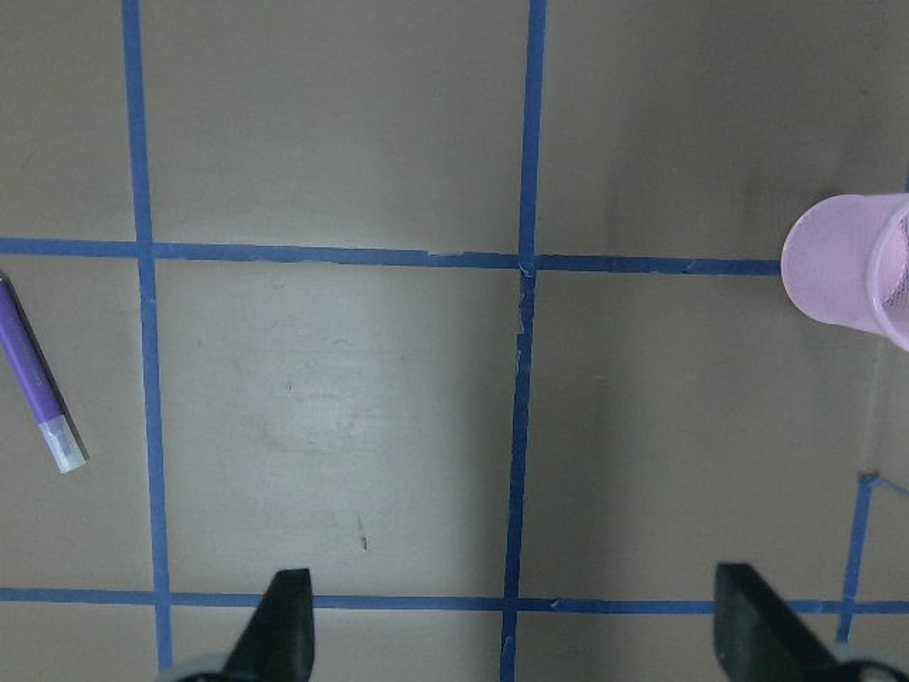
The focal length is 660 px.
[request] If a marble started at the cup and rolled straight toward the left edge of the photo, would it cross the photo's centre line?
[reply] yes
[request] Which half of the picture would contain the cup, left or right, after a flip that keeps the left and right edges where they are?
[reply] right
